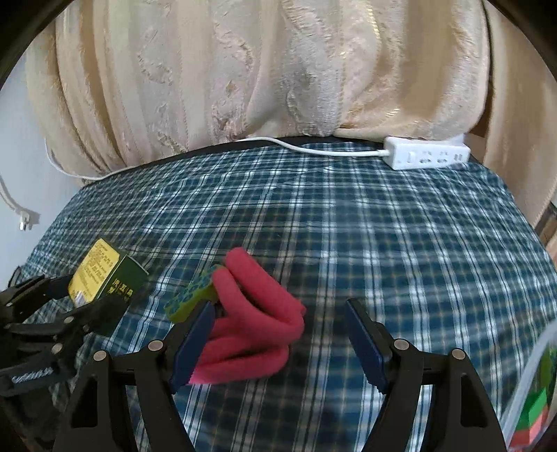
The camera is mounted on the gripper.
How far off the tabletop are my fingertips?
~28mm
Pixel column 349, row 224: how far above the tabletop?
~0mm
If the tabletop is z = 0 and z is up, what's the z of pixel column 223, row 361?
~16mm
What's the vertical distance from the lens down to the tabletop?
~147mm
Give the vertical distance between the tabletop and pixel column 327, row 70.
~139mm
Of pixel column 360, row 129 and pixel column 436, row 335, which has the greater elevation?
Pixel column 360, row 129
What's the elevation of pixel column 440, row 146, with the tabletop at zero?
~39mm
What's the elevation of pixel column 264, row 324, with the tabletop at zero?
~33mm
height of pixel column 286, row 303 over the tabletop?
~32mm
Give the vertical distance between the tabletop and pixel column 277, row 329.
~31mm
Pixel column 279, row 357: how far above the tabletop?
~15mm
